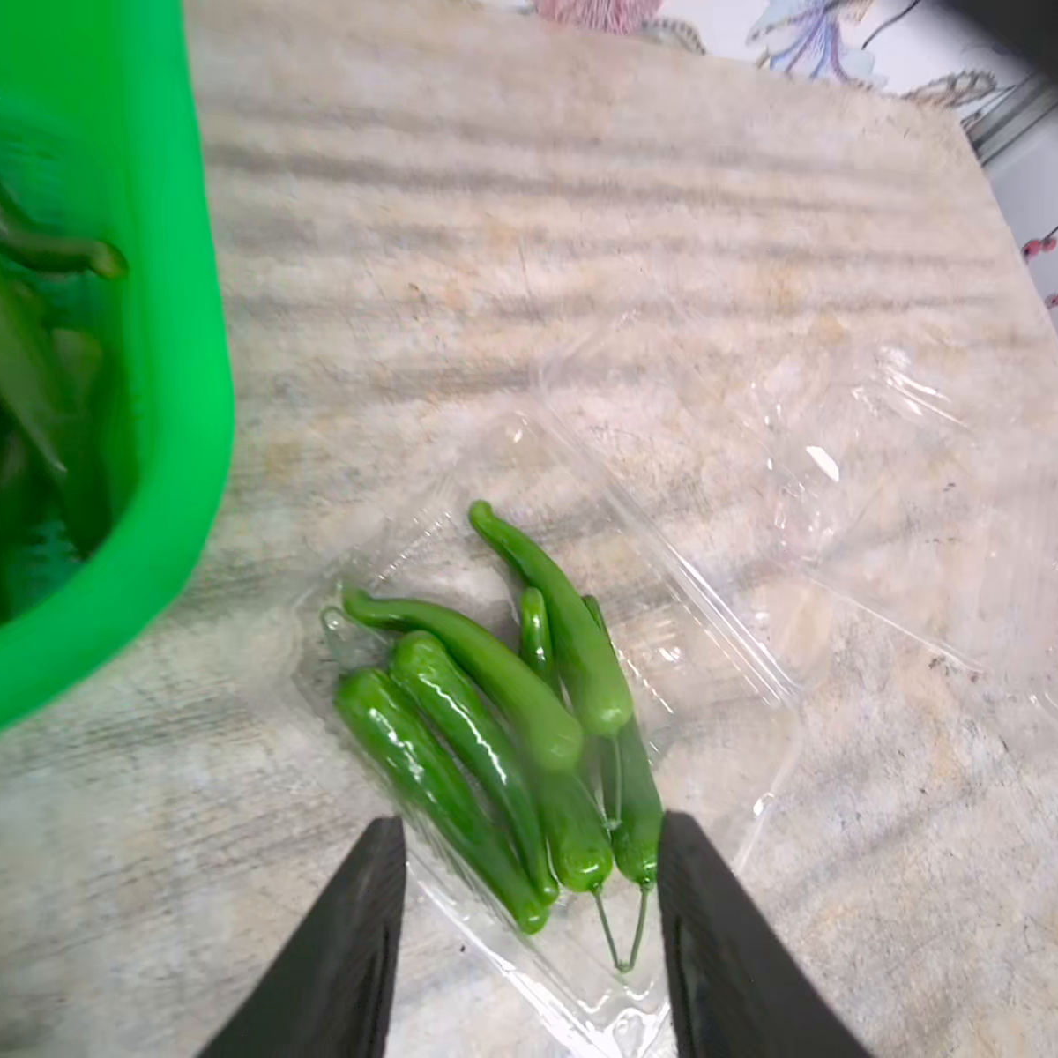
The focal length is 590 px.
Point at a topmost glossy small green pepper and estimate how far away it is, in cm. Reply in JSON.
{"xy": [587, 663], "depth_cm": 23.0}
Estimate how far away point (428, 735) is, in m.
0.210
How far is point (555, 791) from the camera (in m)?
0.209
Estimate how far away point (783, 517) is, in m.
0.330
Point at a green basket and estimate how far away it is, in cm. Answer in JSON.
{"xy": [64, 78], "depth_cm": 22.3}
